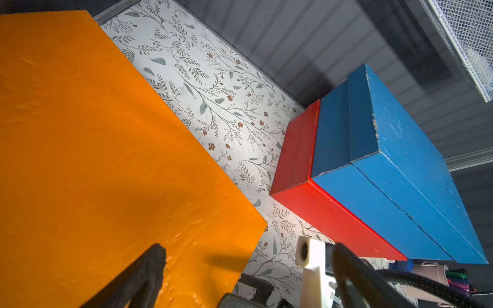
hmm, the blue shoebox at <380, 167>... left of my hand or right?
right
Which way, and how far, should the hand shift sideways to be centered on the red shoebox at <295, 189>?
right 99 mm
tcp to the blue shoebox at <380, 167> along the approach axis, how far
147 mm
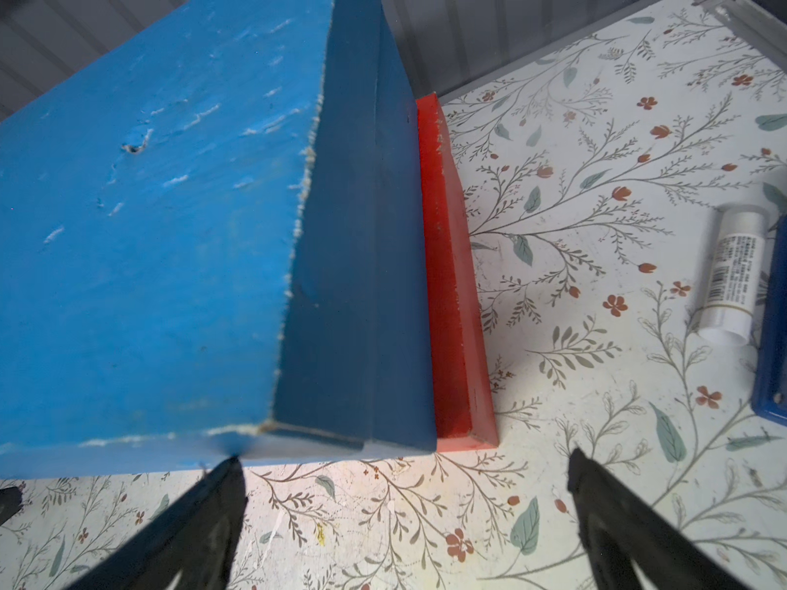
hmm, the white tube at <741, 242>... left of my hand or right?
right
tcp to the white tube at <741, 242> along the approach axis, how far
161 mm
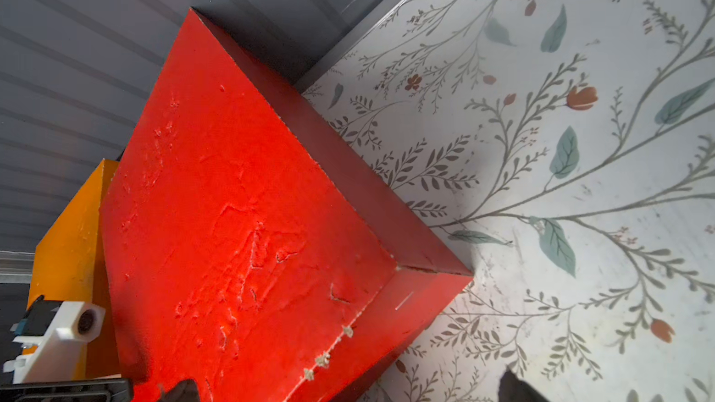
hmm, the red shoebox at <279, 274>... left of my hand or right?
left
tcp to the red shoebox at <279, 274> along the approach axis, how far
71 mm
